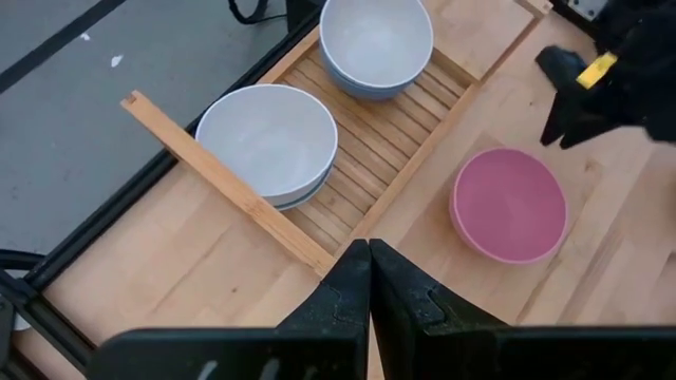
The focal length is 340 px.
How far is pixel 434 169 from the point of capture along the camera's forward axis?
1.648 ft

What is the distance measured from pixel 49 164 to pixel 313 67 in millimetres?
1310

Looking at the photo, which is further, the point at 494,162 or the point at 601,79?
the point at 494,162

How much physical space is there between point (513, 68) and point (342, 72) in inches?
12.50

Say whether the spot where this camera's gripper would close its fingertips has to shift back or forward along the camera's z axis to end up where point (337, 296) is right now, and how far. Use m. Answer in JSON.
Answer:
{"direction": "back", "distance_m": 0.043}

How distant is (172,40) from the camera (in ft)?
4.731

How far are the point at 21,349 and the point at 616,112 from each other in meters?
0.698

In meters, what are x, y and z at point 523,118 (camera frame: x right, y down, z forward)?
(0.290, -0.119, 0.539)

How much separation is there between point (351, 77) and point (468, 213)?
243 millimetres

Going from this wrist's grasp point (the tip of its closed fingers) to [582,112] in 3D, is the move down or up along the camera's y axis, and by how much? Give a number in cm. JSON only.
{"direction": "up", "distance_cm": 10.1}

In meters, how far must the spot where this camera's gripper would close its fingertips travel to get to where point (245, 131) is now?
0.333

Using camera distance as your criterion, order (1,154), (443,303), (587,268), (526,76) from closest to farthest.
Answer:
1. (443,303)
2. (587,268)
3. (526,76)
4. (1,154)

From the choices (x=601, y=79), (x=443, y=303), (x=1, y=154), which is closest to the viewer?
(x=443, y=303)

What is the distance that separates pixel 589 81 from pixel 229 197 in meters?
0.328

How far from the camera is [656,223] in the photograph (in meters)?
0.517

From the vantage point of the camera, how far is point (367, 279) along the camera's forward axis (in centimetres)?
7.6

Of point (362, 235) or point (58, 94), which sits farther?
point (58, 94)

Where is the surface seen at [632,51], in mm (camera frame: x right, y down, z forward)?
(261, -128, 303)

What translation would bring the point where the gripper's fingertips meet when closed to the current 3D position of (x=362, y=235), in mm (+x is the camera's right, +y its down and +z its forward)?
(19, 37, 344)

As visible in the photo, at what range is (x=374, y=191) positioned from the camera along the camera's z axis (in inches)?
18.82

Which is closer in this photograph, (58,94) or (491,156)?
(491,156)

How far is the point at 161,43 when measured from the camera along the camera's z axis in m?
1.436

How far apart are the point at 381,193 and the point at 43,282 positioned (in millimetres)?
434

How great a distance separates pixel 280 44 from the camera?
51.0 centimetres

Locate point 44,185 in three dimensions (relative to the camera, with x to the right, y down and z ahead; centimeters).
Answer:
(-110.3, -3.1, 126.0)

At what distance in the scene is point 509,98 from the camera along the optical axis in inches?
21.45

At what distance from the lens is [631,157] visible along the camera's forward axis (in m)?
0.541
